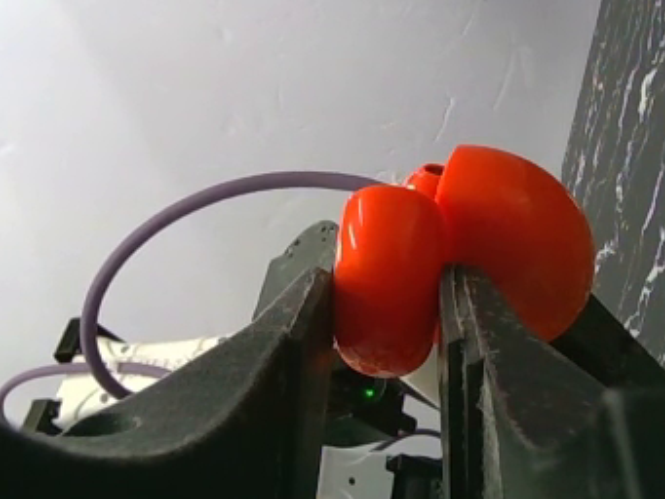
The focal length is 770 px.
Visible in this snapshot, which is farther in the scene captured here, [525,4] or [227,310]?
[227,310]

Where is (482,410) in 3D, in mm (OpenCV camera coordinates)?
(16, 17, 83)

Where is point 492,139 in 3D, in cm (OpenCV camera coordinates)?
(18.9, -13.0, 88.6)

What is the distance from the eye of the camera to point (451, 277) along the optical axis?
132 millimetres

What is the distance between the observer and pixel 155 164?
37.76 inches

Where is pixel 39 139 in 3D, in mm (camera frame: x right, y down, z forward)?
(-351, -135, 970)

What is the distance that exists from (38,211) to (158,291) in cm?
17.7

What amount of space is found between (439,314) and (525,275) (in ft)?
0.070

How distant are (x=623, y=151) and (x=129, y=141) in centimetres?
59.6

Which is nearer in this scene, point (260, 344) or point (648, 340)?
point (260, 344)

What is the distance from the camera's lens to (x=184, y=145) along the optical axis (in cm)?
94.5

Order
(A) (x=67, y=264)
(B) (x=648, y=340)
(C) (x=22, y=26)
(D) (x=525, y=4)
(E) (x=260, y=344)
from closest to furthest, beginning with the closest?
(E) (x=260, y=344) < (B) (x=648, y=340) < (D) (x=525, y=4) < (C) (x=22, y=26) < (A) (x=67, y=264)

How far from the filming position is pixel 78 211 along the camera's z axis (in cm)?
99.4

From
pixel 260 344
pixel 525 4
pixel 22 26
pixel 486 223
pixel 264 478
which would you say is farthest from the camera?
pixel 22 26

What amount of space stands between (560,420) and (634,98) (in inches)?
23.20

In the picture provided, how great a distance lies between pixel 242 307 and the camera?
1001mm

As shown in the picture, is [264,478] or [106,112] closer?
[264,478]

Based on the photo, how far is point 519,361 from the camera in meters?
0.092

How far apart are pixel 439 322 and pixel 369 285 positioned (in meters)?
0.015

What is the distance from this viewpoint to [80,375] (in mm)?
556

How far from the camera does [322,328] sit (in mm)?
126

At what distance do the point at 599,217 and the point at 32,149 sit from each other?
26.98 inches

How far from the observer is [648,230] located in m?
0.511
